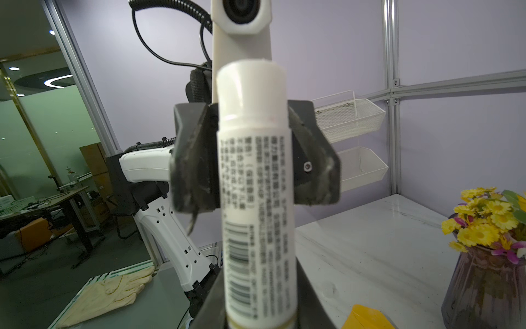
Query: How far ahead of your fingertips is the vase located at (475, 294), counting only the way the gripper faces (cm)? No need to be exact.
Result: 12
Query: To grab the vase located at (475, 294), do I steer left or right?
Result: right
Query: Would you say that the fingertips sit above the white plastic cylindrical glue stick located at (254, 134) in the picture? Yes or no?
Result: no
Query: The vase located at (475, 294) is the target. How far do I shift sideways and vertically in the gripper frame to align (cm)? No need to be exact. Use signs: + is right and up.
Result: 34, -22
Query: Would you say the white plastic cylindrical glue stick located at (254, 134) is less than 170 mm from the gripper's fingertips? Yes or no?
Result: yes
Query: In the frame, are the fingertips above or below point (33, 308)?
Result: above
